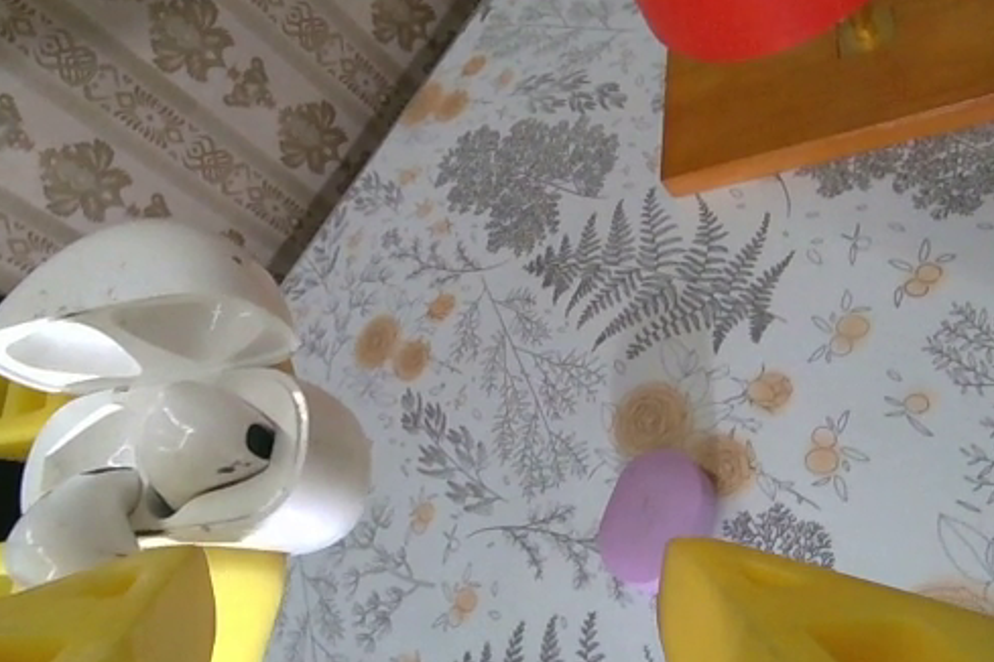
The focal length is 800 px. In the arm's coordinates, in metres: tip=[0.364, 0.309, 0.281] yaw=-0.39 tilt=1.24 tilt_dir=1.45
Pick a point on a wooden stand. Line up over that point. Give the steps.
Wooden stand: pixel (960, 45)
Going straight down, the gripper lands: below the picture
Gap right in the picture: about 0.126 m
Gap up in the picture: about 0.275 m
Picture right, in the arm's axes = (cos(yaw), sin(yaw)) = (cos(-0.39), sin(-0.39)) = (0.925, -0.380)
Picture up, in the arm's axes = (-sin(yaw), cos(yaw)) = (0.380, 0.925)
Move = gap right * picture right + gap up * picture up = 0.126 * (0.925, -0.380) + 0.275 * (0.380, 0.925) = (0.221, 0.206) m
Target = tip + move = (0.364, 0.309) + (0.221, 0.206) = (0.585, 0.515) m
Distance to move = sqrt(0.221^2 + 0.206^2) = 0.302 m
Already lined up (within 0.02 m)? 0.302 >= 0.02, so no
